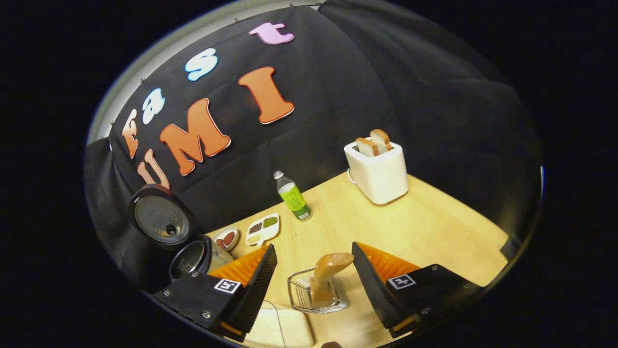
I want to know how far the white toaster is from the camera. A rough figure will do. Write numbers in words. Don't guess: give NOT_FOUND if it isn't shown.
thirty-four centimetres
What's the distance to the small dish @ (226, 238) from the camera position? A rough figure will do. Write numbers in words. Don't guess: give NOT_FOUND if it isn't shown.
fifty-seven centimetres
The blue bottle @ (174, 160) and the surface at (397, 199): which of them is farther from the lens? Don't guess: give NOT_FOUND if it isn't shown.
NOT_FOUND
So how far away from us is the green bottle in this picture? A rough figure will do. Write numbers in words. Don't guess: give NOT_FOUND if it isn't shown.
forty-six centimetres
